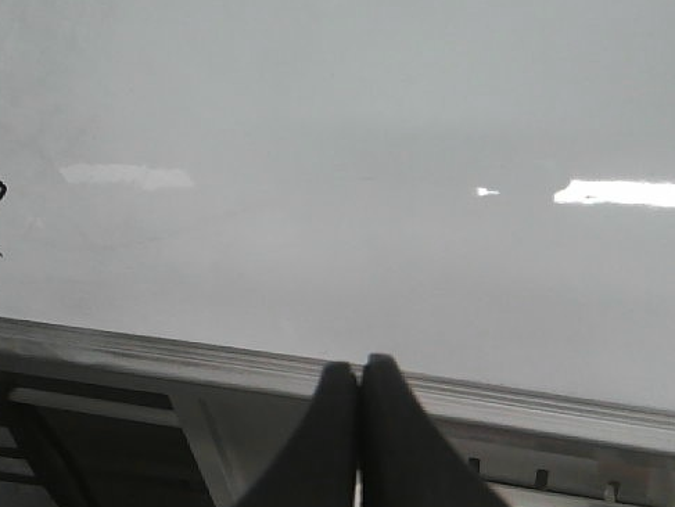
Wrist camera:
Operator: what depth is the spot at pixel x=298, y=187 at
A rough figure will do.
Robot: 32 centimeters
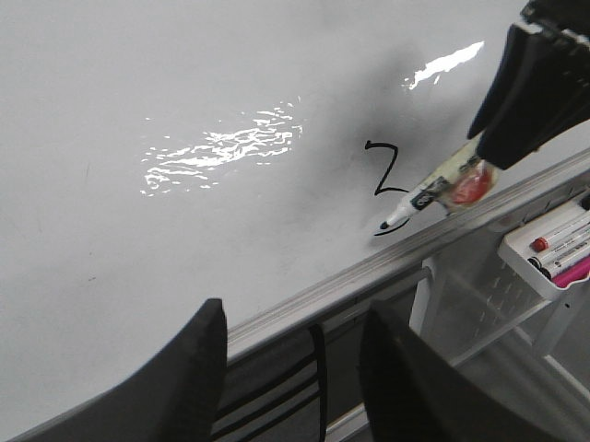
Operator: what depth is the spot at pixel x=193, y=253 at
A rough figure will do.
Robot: 29 centimeters
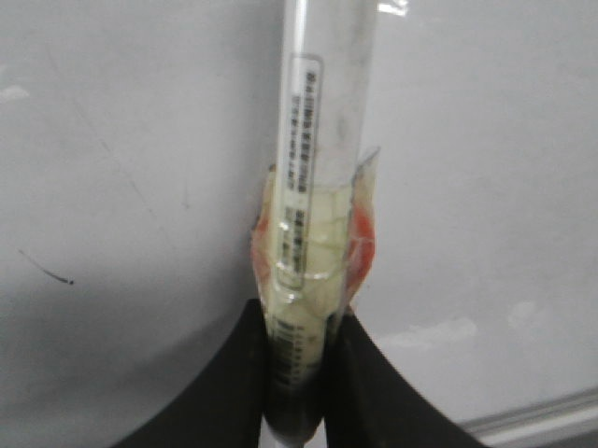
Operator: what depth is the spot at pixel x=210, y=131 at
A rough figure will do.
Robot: 10 centimeters
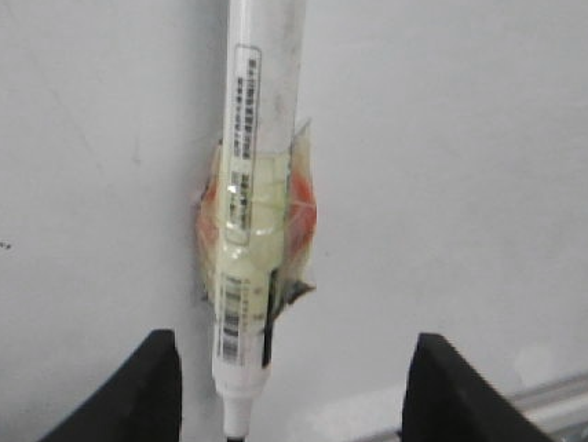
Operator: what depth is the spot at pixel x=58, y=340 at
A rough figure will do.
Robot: 18 centimeters
